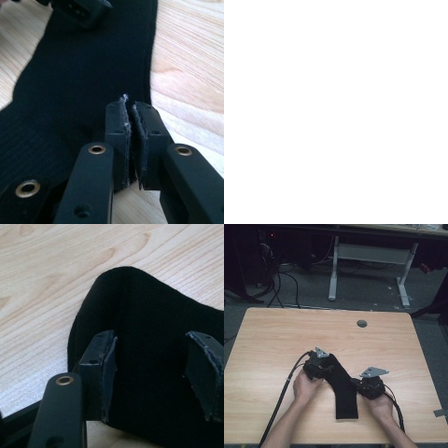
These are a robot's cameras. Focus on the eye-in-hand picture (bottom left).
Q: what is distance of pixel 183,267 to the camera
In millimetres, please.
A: 147
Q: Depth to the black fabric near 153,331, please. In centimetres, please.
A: 10.3
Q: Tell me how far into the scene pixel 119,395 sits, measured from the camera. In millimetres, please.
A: 89
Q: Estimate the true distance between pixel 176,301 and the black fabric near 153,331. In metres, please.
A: 0.028
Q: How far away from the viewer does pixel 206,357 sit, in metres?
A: 0.075
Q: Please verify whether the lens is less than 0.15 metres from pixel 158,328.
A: yes
